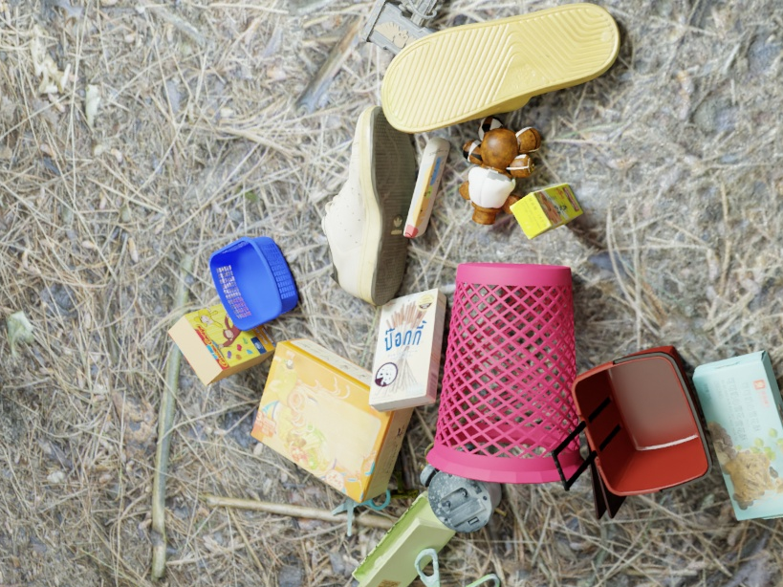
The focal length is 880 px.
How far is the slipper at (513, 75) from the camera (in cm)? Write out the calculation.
Edges: (380, 93), (620, 36)
Physical size across the view ≈ 27.1 cm
Apparent size = sqrt((620 - 380)^2 + (93 - 36)^2) = 247 px
Depth = focal length * physical size / apparent size = 880 * 27.1 / 247 = 96.6 cm
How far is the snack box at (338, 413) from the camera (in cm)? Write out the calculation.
Edges: (265, 384), (398, 455)
Physical size across the view ≈ 20.0 cm
Apparent size = sqrt((398 - 265)^2 + (455 - 384)^2) = 151 px
Depth = focal length * physical size / apparent size = 880 * 20.0 / 151 = 116.6 cm
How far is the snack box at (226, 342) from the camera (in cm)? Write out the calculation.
Edges: (195, 373), (264, 327)
Physical size across the view ≈ 11.3 cm
Apparent size = sqrt((264 - 195)^2 + (373 - 327)^2) = 83 px
Depth = focal length * physical size / apparent size = 880 * 11.3 / 83 = 119.8 cm
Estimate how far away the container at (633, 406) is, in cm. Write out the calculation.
Edges: (621, 358), (664, 489)
Physical size across the view ≈ 14.5 cm
Apparent size = sqrt((664 - 621)^2 + (489 - 358)^2) = 138 px
Depth = focal length * physical size / apparent size = 880 * 14.5 / 138 = 92.5 cm
